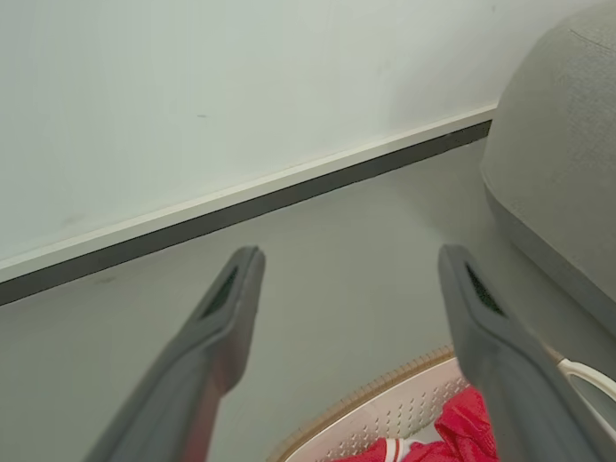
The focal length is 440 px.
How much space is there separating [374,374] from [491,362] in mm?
472

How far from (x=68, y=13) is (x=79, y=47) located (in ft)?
0.11

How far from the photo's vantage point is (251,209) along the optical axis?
0.70m

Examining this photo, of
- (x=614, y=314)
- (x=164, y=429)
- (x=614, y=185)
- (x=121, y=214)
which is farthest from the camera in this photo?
(x=121, y=214)

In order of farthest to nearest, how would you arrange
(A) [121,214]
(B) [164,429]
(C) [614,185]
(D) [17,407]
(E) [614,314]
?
(A) [121,214] > (D) [17,407] > (E) [614,314] > (C) [614,185] > (B) [164,429]

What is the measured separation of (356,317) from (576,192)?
1.001 feet

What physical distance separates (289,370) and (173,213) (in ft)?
0.92

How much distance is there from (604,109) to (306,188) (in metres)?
0.44

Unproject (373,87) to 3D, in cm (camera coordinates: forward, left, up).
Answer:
(65.5, -10.3, 22.1)

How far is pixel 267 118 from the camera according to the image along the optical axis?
61.4cm

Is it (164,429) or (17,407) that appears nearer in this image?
(164,429)

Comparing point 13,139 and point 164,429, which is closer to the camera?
point 164,429

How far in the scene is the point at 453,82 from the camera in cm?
71.6

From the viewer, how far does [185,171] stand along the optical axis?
2.013 ft

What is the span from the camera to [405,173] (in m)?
0.78

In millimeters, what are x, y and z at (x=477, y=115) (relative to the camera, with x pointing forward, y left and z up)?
(783, -319, 216)

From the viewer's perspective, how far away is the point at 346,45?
0.59 meters

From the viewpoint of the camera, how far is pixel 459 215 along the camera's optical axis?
2.284ft

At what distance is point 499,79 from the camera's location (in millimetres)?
752

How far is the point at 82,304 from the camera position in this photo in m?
0.62

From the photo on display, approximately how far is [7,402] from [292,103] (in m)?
0.52

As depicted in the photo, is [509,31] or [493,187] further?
[509,31]

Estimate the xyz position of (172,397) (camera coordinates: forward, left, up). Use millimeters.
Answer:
(68, 21, -26)
